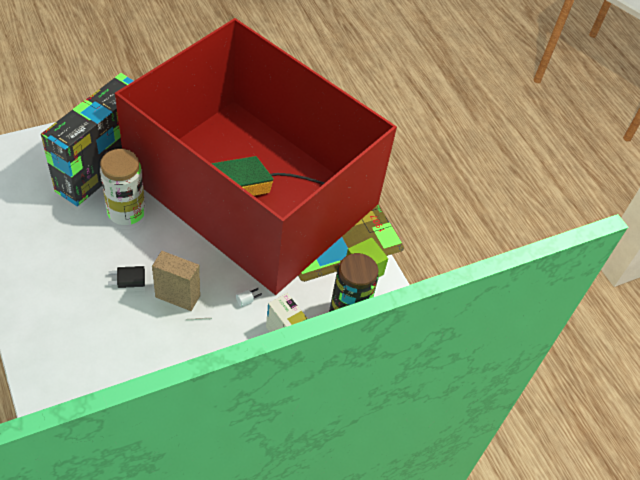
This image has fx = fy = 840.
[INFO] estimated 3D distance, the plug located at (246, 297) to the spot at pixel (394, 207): 1.21 m
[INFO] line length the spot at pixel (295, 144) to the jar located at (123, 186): 0.40 m
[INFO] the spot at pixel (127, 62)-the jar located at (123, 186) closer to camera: the jar located at (123, 186)
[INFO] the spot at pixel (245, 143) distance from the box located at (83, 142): 0.35 m
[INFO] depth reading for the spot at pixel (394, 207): 2.63 m
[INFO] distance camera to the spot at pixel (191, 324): 1.47 m
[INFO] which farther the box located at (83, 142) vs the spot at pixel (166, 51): the spot at pixel (166, 51)
